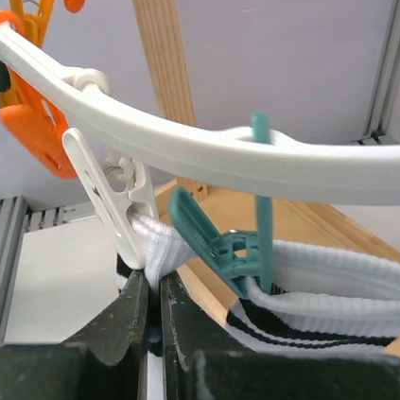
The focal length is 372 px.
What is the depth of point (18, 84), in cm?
16.2
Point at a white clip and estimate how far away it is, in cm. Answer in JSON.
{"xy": [112, 197], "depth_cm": 12.2}
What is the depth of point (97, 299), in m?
0.570
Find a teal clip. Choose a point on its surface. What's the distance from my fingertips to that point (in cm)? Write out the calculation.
Where the fingertips would meet: pixel (157, 275), depth ≈ 14.9 cm
Teal clip: pixel (237, 245), depth ≈ 12.0 cm
Forward = object depth - fingertip depth = 12.0 - 14.9 = -2.9 cm
Right of the fingertips ≈ 2.7 cm
Down from the fingertips ≈ -1.4 cm
Straight-line distance = √(forward² + right² + down²) = √((-2.9)² + 2.7² + (-1.4)²) = 4.2 cm
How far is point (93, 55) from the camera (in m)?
0.582
